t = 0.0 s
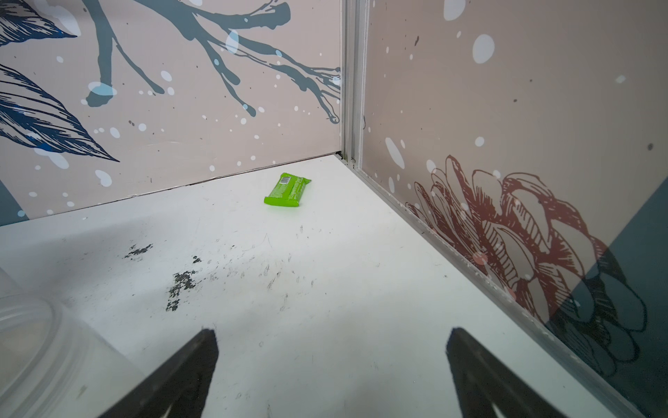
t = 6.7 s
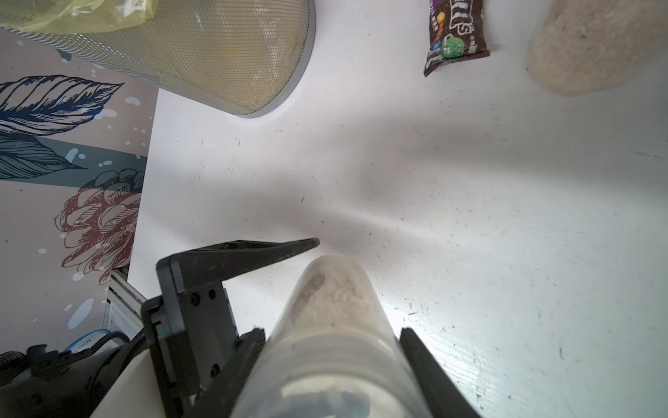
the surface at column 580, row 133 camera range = 20.0 cm.
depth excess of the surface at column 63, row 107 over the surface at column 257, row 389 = 38.8 cm.
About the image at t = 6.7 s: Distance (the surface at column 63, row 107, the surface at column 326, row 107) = 53.6 cm.
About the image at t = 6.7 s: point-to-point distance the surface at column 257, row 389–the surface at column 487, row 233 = 23.8 cm.
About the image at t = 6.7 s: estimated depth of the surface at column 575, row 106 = 20.2 cm.
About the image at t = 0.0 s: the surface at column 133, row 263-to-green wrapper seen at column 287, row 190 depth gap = 9.2 cm.
